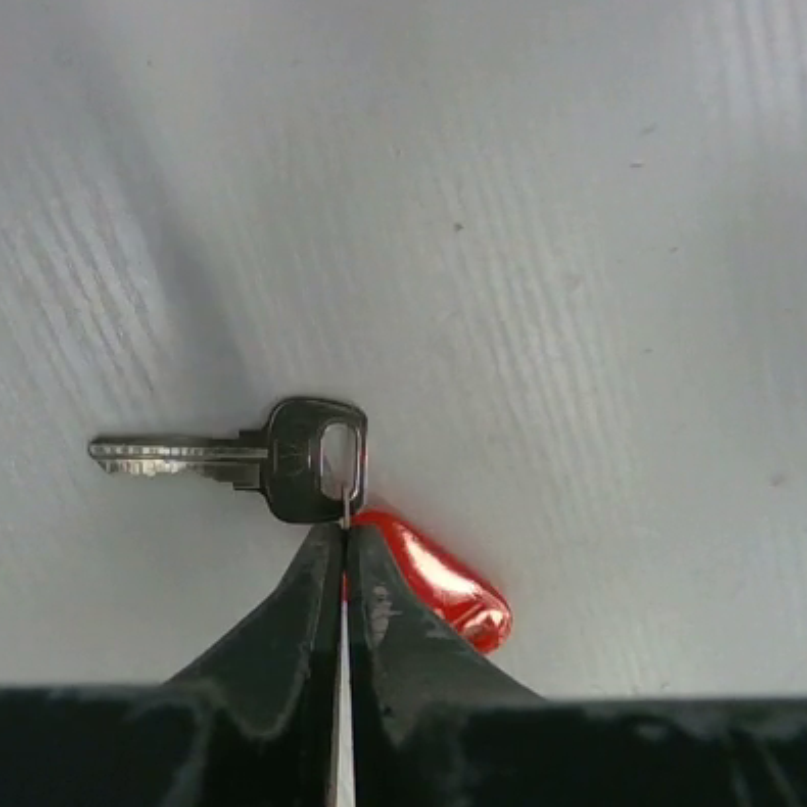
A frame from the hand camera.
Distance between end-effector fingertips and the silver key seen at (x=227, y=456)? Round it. About 3 centimeters from the silver key seen at (x=227, y=456).
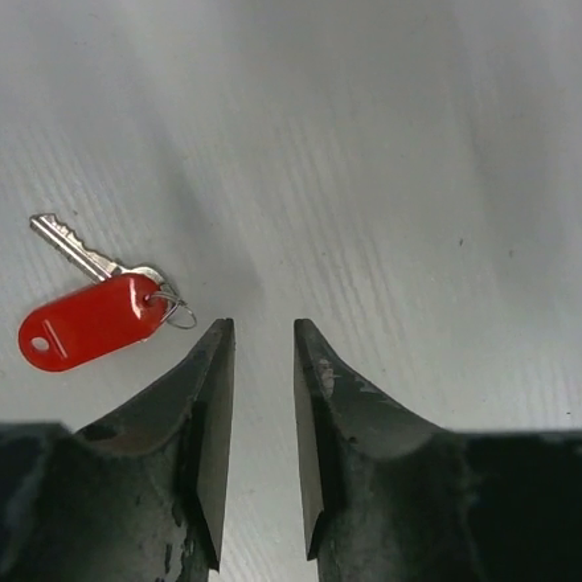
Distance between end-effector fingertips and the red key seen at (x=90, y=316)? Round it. About 6 centimeters from the red key seen at (x=90, y=316).
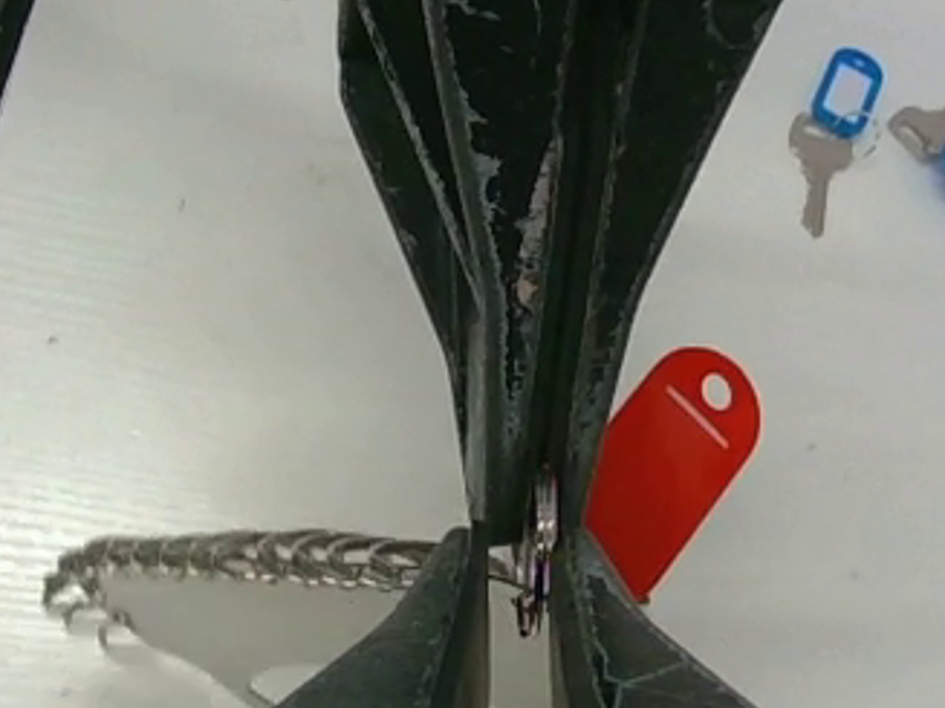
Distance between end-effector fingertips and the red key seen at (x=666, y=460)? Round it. About 4 centimeters from the red key seen at (x=666, y=460).
